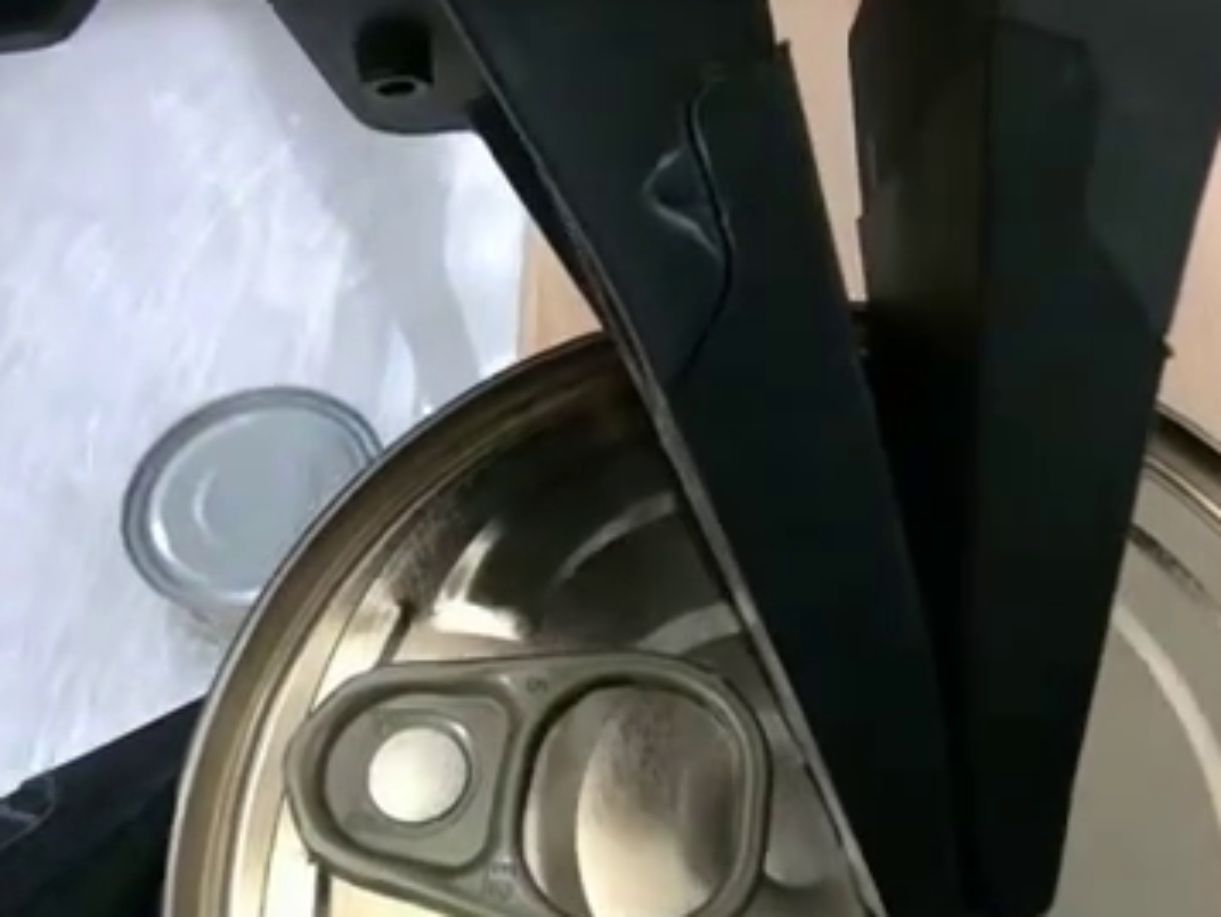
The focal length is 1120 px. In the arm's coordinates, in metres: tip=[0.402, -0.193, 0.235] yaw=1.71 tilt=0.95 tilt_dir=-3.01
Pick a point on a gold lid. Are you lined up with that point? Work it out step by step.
Gold lid: pixel (511, 583)
Going straight down, the gripper lands at: (812, 696)
Offset right in the picture ≈ -0.028 m
Offset up in the picture ≈ 0.006 m
Picture right, in the arm's axes = (cos(yaw), sin(yaw)) = (cos(1.71), sin(1.71)) = (-0.139, 0.990)
Picture up, in the arm's axes = (-sin(yaw), cos(yaw)) = (-0.990, -0.139)
Move = offset right * picture right + offset up * picture up = -0.028 * (-0.139, 0.990) + 0.006 * (-0.990, -0.139) = (-0.002, -0.029) m
Goal = tip + move = (0.402, -0.193) + (-0.002, -0.029) = (0.400, -0.222) m
Length of the move = sqrt((-0.002)^2 + (-0.029)^2) = 0.029 m
Lined up (within 0.02 m)? 0.029 >= 0.02, so no
